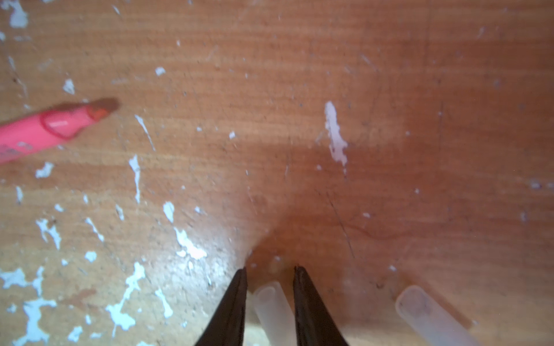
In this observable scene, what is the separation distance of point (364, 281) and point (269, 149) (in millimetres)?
76

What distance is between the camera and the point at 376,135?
0.297ft

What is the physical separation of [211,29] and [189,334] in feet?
0.48

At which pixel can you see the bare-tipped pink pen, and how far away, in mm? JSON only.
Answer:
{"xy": [45, 128], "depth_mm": 90}

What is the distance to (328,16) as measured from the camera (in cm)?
8.9

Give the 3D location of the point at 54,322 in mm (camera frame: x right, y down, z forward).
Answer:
(-122, 83, 110)

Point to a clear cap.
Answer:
[271,306]

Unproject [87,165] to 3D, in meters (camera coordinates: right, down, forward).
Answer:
(-0.098, -0.001, 0.103)

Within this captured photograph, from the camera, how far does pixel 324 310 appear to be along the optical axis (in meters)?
0.07

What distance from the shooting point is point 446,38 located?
0.09 m

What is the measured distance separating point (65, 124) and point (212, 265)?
95mm

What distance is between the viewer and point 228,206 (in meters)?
0.10

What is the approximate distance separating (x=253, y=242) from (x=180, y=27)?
106 millimetres

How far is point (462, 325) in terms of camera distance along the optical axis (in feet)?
0.30

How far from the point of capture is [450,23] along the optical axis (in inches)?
3.37

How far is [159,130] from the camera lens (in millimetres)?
99
